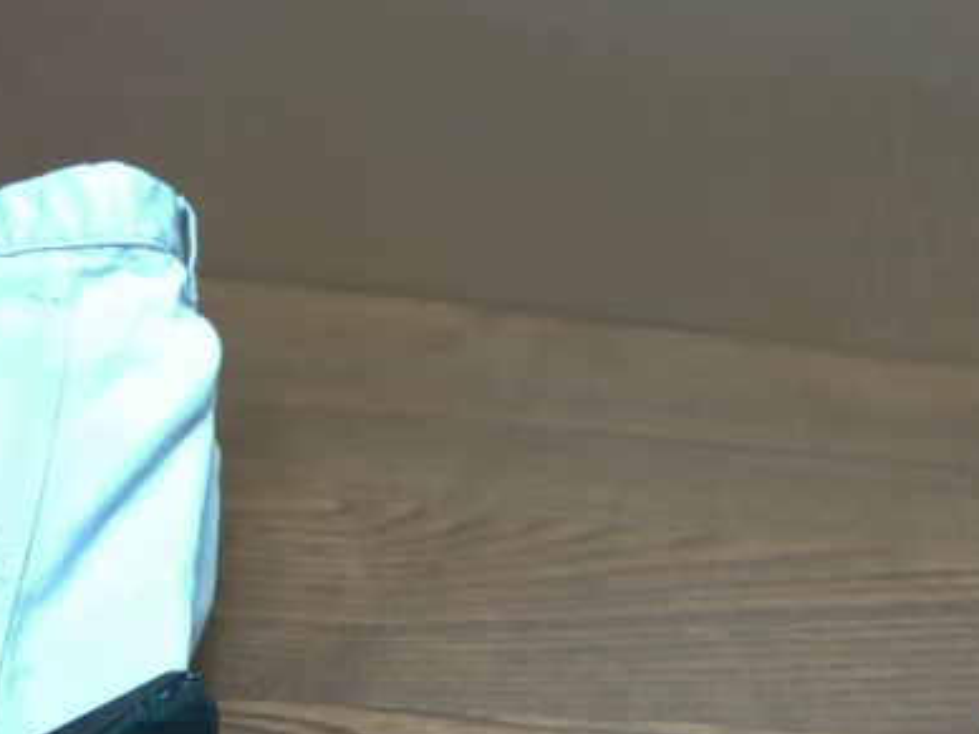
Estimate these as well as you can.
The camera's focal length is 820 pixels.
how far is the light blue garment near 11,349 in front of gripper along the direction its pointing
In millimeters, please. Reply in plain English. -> In the pointing direction, the distance still to close between the jaws and the light blue garment near 11,349 is 161 mm.
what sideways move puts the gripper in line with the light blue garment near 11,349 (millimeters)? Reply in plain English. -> In the left-right direction, the light blue garment near 11,349 is displaced from the claw by 182 mm to the left.
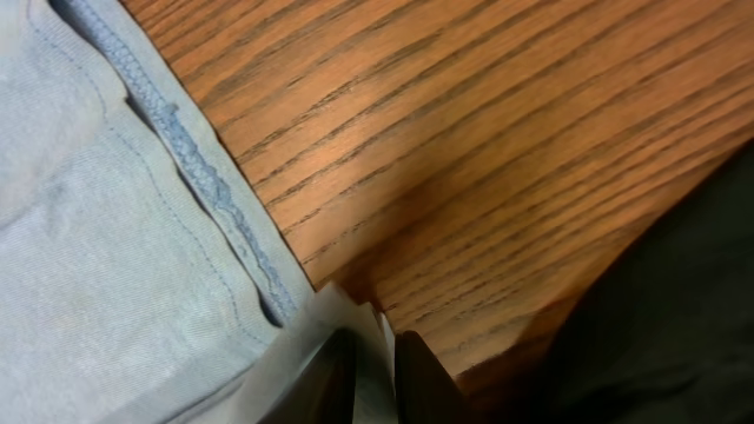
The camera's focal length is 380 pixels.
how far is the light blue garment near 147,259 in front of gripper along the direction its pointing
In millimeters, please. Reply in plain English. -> In the pointing direction, the distance still to close between the jaws and the light blue garment near 147,259 is 42 mm.
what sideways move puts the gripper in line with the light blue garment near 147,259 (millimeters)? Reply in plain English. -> In the left-right direction, the light blue garment near 147,259 is displaced from the claw by 80 mm to the left.
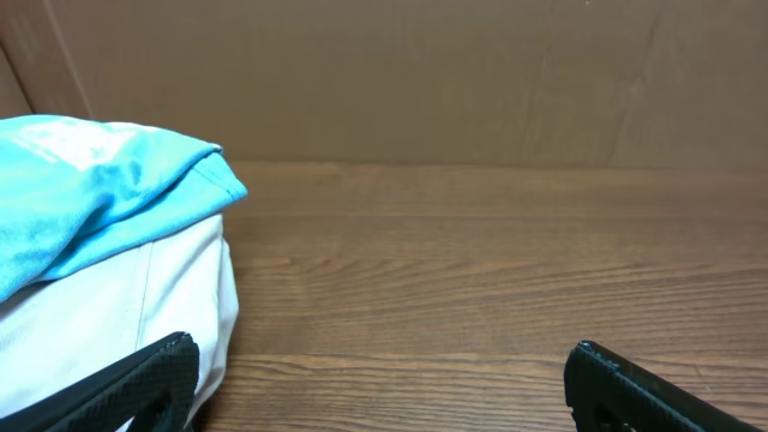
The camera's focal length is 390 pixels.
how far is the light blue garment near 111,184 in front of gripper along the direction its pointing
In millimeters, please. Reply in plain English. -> In the pointing direction, the distance still to close between the jaws and the light blue garment near 111,184 is 176 mm.
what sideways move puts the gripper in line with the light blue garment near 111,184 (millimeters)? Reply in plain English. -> In the left-right direction, the light blue garment near 111,184 is displaced from the claw by 188 mm to the left.
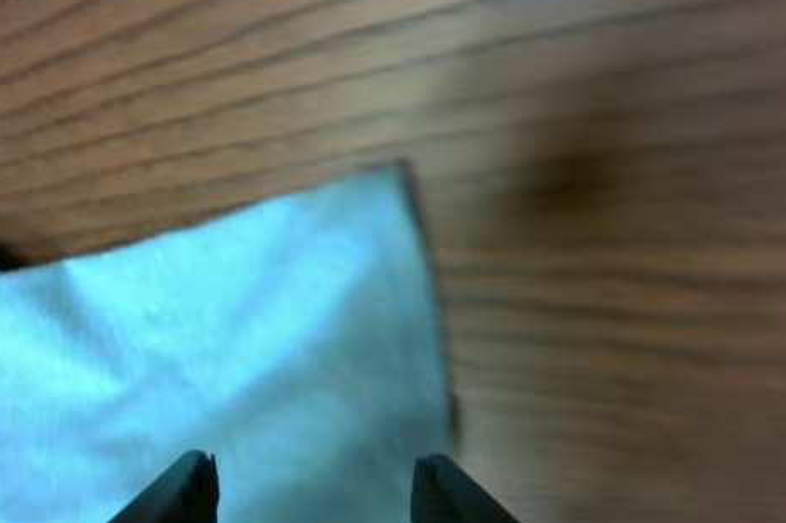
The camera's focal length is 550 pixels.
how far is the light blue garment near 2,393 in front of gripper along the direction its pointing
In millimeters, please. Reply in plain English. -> In the pointing direction, the distance still to close between the jaws and the light blue garment near 2,393 is 85 mm.
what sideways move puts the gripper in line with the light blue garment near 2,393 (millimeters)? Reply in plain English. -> In the left-right direction, the light blue garment near 2,393 is displaced from the claw by 109 mm to the left.
